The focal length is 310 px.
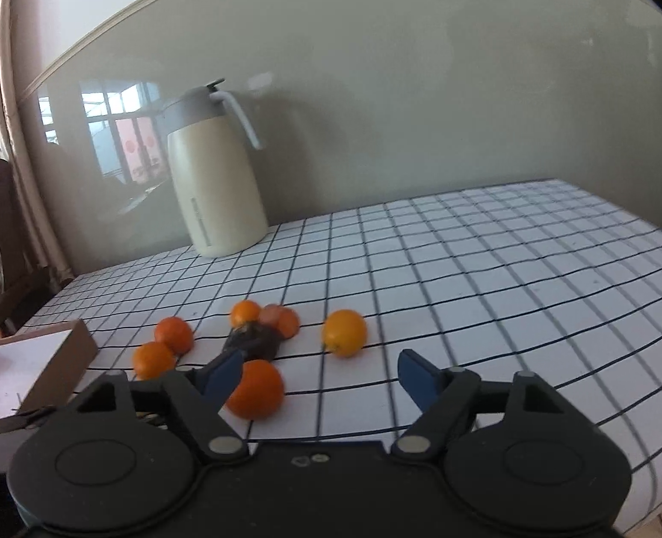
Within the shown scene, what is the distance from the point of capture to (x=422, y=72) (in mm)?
471

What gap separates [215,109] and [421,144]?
1.160 ft

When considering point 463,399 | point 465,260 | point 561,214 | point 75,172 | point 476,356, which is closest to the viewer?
point 463,399

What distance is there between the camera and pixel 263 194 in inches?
22.76

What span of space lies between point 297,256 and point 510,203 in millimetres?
337

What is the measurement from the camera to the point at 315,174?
0.559 metres

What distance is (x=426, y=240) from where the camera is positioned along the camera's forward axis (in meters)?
0.381

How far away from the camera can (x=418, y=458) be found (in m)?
0.052

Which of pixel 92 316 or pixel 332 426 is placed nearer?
pixel 332 426

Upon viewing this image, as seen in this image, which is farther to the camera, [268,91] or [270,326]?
[268,91]

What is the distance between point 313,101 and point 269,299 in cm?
36.7

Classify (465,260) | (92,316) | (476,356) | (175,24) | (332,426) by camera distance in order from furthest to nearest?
(175,24) → (92,316) → (465,260) → (476,356) → (332,426)

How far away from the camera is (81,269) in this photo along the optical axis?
66.1 cm

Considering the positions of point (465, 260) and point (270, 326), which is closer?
point (270, 326)

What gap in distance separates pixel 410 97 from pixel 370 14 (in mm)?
176

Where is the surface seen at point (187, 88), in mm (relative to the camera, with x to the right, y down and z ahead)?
(-267, -343, 489)

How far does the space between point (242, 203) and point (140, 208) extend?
300 millimetres

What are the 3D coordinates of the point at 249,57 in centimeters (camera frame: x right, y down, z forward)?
(-14.2, -38.0, 46.8)

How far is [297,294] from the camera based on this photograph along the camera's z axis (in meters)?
0.335

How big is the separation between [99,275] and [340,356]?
2.089 ft

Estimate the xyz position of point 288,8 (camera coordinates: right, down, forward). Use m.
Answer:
(-0.071, -0.467, 0.425)

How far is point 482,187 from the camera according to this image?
20.77 inches

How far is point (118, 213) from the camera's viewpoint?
0.596m
